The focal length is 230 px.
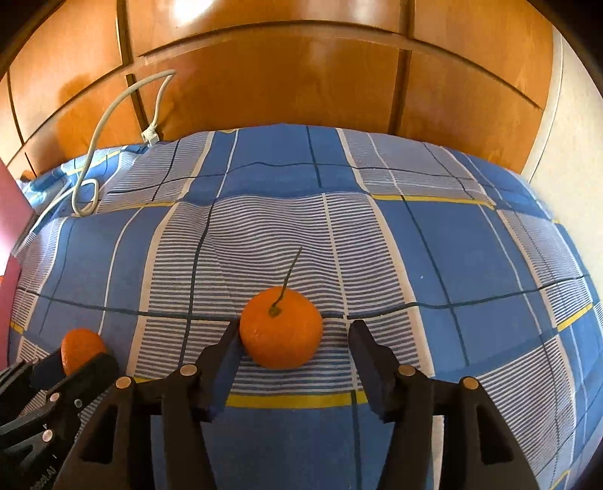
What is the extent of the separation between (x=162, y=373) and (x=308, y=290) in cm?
9.8

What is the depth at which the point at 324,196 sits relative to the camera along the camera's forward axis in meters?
0.18

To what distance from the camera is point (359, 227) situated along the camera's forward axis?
16.2 centimetres

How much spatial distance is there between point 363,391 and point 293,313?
0.05 m

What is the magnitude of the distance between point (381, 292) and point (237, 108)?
295mm

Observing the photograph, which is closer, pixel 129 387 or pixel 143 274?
pixel 129 387

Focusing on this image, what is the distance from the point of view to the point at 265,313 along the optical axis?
0.10m

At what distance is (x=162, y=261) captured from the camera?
143 mm

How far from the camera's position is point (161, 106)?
23.5cm

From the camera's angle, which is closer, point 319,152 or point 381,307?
point 381,307

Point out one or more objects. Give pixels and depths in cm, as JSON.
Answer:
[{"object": "bed cover", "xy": [433, 234], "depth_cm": 16.1}, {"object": "stemmed orange", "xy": [281, 331], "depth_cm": 9.3}, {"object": "wooden panelling", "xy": [283, 82], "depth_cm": 23.7}]

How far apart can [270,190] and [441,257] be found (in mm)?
147

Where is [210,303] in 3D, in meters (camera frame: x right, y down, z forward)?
(-0.051, 0.024, 0.130)

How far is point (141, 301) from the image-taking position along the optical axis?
0.13m

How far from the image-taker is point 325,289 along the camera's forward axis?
13.4cm

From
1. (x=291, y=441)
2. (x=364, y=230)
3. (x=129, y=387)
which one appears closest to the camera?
(x=129, y=387)

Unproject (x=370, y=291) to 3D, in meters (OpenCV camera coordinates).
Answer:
(0.044, 0.017, 0.131)

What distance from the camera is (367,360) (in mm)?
84
